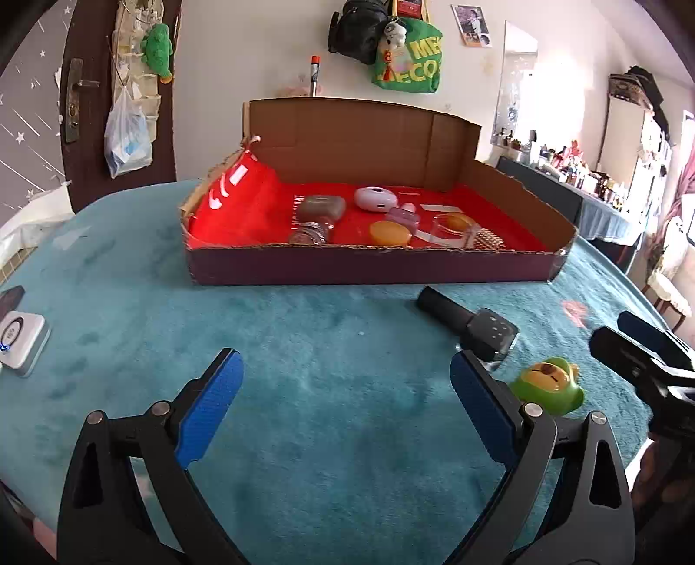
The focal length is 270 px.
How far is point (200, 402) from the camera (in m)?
0.071
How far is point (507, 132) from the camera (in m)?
1.243
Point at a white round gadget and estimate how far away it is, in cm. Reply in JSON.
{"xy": [372, 199], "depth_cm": 30.4}
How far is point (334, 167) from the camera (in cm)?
39.1
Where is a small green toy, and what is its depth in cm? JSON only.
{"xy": [548, 383], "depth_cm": 10.2}
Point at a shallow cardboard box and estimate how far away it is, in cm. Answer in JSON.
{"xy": [312, 140], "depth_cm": 36.1}
